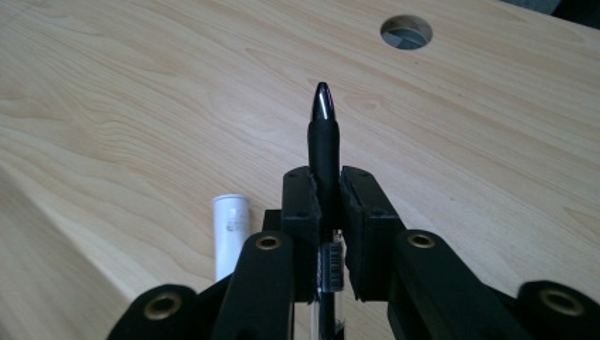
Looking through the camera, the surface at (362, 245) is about 8 centimetres away.
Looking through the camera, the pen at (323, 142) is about 10 centimetres away.
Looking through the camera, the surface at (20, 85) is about 30 centimetres away.
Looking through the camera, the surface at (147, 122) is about 27 centimetres away.
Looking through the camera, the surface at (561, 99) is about 25 centimetres away.
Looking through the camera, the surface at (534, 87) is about 25 centimetres away.
